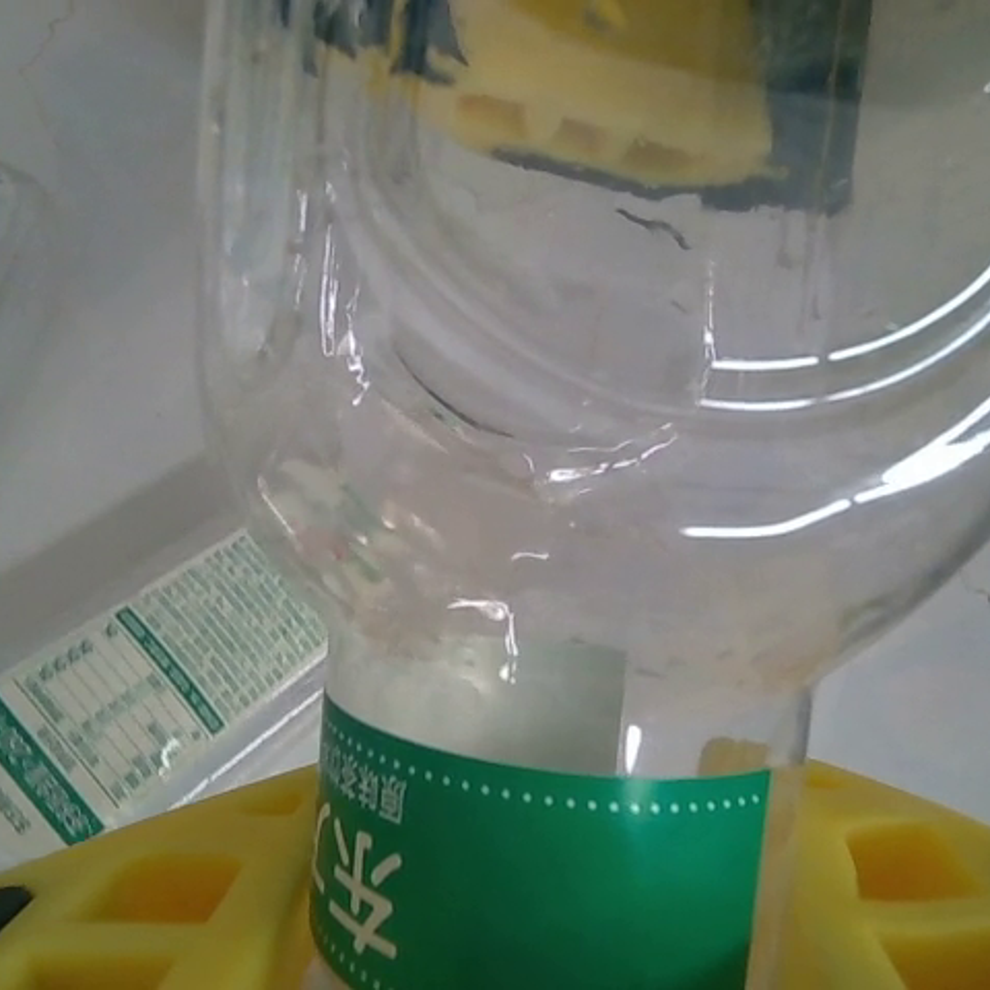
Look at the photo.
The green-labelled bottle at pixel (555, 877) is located 4.6 cm from the end effector's fingertips.
